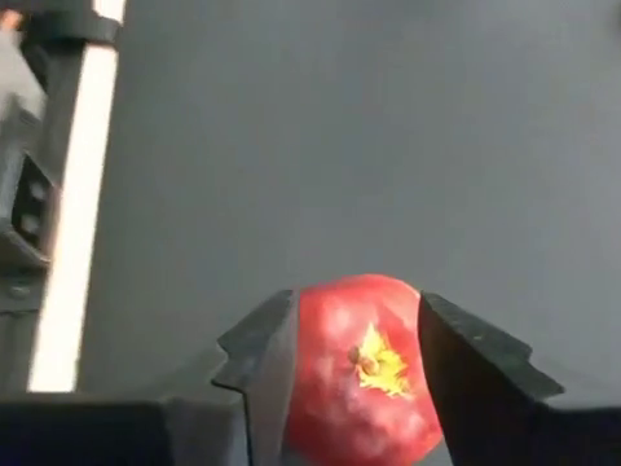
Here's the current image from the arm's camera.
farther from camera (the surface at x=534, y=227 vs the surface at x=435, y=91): the surface at x=435, y=91
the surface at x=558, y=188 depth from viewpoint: 31cm
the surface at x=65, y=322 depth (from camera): 20cm
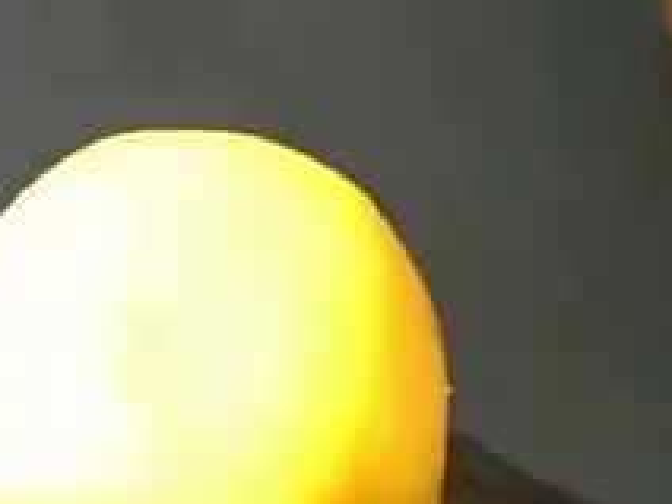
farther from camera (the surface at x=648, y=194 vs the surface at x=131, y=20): the surface at x=131, y=20
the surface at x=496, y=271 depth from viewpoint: 28cm
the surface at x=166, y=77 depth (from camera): 32cm
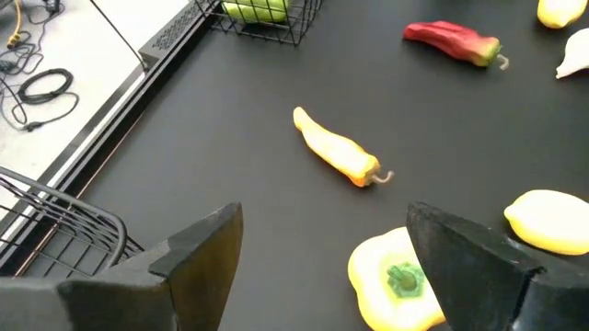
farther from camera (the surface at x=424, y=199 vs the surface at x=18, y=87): the surface at x=18, y=87
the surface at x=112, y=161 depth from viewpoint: 38cm
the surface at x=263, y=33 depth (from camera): 48cm
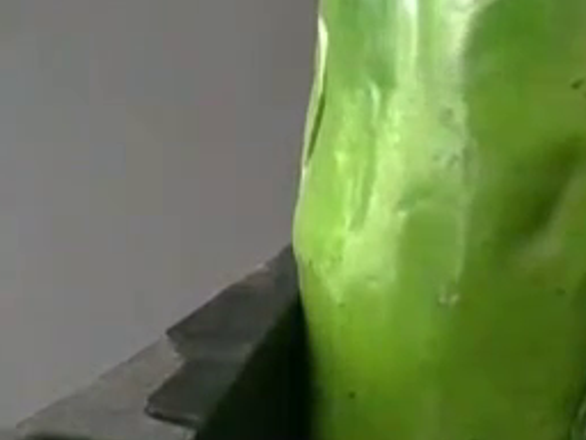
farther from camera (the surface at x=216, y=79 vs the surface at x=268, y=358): the surface at x=216, y=79
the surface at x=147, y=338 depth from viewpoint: 28cm
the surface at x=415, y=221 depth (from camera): 7cm
